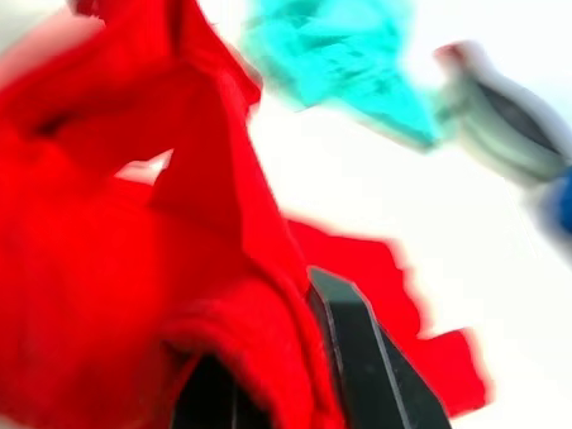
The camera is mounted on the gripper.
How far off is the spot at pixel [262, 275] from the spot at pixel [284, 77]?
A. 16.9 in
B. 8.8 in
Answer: A
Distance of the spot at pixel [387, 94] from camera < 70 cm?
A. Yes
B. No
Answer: A
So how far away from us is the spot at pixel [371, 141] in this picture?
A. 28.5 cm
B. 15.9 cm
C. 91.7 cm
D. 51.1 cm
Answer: D
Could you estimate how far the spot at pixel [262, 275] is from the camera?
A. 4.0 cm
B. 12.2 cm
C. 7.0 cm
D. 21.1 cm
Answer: C
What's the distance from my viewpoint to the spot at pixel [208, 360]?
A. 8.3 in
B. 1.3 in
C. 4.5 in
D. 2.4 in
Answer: D
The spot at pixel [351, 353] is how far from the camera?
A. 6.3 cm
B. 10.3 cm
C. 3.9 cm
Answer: A
